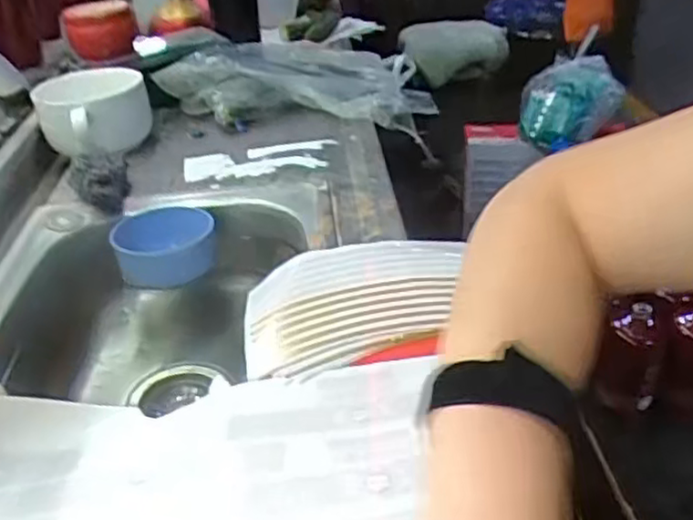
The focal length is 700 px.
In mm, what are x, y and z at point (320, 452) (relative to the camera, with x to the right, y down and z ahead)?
(-17, 129, 473)

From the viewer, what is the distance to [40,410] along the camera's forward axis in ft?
1.663

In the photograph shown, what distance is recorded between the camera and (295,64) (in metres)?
1.062

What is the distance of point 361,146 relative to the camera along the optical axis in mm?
955

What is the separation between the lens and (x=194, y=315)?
0.802 meters

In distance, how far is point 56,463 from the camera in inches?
19.15

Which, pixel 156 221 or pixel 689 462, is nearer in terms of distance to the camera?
pixel 156 221

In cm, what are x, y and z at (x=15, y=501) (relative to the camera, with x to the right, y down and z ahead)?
(-21.4, 15.7, 46.5)

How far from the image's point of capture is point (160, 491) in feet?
1.504

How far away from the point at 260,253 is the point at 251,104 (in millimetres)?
299

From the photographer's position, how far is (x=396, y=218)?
0.755 meters

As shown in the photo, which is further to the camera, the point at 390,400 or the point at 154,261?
the point at 154,261

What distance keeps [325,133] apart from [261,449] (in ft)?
1.977

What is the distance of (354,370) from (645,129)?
0.300 metres

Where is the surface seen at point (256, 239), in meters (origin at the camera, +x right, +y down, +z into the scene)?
(-0.108, -0.025, 0.850)

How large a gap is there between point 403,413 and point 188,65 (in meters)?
0.738

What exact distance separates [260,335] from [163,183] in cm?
37.6

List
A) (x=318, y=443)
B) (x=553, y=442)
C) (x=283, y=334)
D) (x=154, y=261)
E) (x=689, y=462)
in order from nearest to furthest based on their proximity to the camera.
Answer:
1. (x=553, y=442)
2. (x=318, y=443)
3. (x=283, y=334)
4. (x=154, y=261)
5. (x=689, y=462)

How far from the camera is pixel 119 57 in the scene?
1.092 meters

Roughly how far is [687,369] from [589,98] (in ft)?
3.929

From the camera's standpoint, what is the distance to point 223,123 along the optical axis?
100.8 centimetres

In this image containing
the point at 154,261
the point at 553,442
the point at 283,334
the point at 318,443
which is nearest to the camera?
the point at 553,442

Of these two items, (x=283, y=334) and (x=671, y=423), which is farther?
(x=671, y=423)
